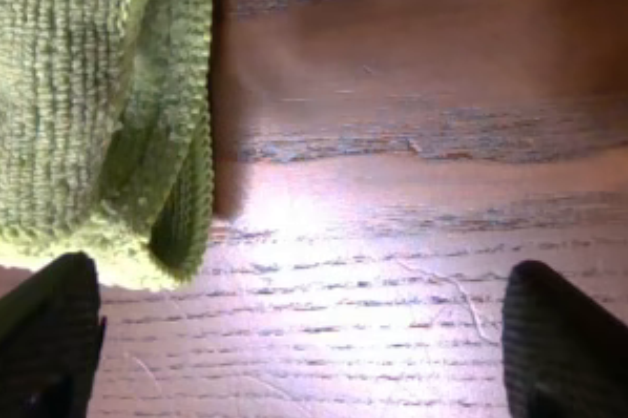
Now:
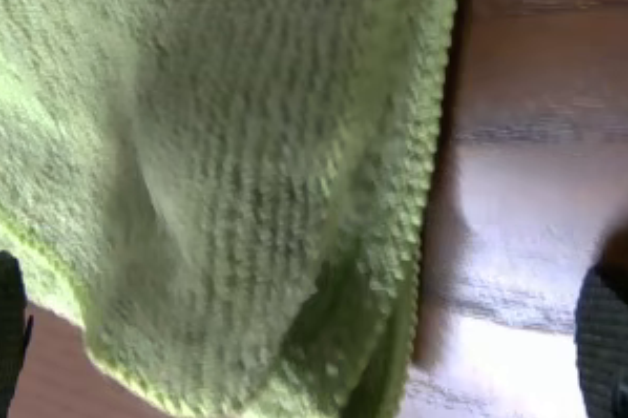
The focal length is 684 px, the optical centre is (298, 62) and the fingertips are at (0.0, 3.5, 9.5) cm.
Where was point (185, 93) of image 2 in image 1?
out of view
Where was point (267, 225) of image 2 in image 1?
[77, 57]
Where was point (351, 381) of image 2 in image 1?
[159, 206]
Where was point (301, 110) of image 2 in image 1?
out of view
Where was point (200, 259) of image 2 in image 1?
[24, 91]
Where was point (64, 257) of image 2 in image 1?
out of view
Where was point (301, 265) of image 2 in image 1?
[107, 93]
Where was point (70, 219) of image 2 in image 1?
out of view
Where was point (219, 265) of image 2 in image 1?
[41, 92]
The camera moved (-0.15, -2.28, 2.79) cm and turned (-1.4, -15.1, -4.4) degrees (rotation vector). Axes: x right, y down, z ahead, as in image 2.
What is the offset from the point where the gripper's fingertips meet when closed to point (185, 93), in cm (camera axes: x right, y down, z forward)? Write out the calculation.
In image 1: out of view, so can't triangulate
Depth ≈ 8.3 cm
Right of the camera = (x - centre x) × depth / focal length = (185 - 298) × 8.3 / 684 = -1.4 cm
Down from the camera = (y - centre y) × depth / focal length = (93 - 62) × 8.3 / 684 = 0.4 cm
From the fingertips = (right, down, depth) - fingertips = (-1.4, 0.4, 8.3) - (0.0, 3.5, 9.5) = (-1.4, -3.1, -1.2) cm
Between the fingers? no
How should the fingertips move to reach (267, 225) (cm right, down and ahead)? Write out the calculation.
In image 1: (77, 57)
Lens distortion: small
Without the rotation = (77, 57) rotated by (1.4, 15.1, 4.4) degrees = (266, 31)
Shift in y = 31 - 225 = -194 px
Pixels from centre = 31 - 62 = -31 px
Depth = (focal length × move down - pixels from centre × move ahead) / shift = (684 × (-2.28) - (-31) × 2.79) / (-194) = (-1559.52 - (-86.49)) / (-194) = -1473.03 / (-194) = 7.6 cm
Right of the camera = (x - centre x) × depth / focal length = (267 - 298) × 7.6 / 684 = -0.3 cm
Down from the camera = (y - centre y) × depth / focal length = (225 - 62) × 7.6 / 684 = 1.8 cm
From the fingertips = (right, down, depth) - fingertips = (-0.3, 1.8, 7.6) - (0.0, 3.5, 9.5) = (-0.3, -1.7, -1.9) cm
Between the fingers? no
